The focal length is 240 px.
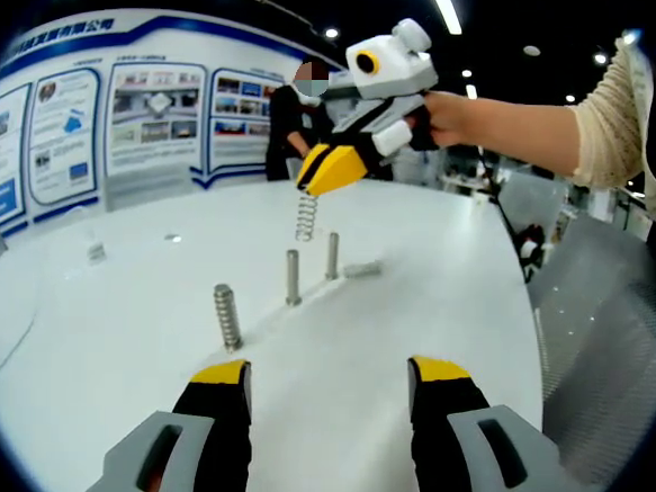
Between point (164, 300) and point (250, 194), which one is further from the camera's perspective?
point (250, 194)

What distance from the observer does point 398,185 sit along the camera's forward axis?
4.981 feet

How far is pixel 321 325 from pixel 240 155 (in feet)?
7.952

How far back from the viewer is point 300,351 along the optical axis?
0.181 metres

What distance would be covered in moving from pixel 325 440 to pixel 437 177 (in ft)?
12.939

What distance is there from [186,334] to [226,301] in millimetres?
74

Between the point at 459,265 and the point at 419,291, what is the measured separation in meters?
0.131

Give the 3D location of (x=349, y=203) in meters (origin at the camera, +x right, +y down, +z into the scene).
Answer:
(0.070, -0.141, 0.776)

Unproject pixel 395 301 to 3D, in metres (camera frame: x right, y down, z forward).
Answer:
(0.076, 0.062, 0.257)

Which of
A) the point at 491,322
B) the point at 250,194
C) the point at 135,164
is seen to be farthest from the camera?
the point at 135,164

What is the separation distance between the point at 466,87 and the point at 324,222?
5047mm

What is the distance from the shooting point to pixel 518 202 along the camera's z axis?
1059mm

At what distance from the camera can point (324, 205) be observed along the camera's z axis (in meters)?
0.712

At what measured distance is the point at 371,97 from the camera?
0.691 feet

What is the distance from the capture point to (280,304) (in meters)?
0.241

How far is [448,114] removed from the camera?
0.639 feet

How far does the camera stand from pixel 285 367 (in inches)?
6.47

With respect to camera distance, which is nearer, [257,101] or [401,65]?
[401,65]

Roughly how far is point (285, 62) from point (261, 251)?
293.0 cm

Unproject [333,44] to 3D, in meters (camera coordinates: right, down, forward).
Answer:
(0.100, -3.097, 2.702)

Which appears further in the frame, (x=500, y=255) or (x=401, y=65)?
(x=500, y=255)

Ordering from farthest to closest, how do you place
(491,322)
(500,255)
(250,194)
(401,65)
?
(250,194)
(500,255)
(491,322)
(401,65)

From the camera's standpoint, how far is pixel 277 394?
139 millimetres
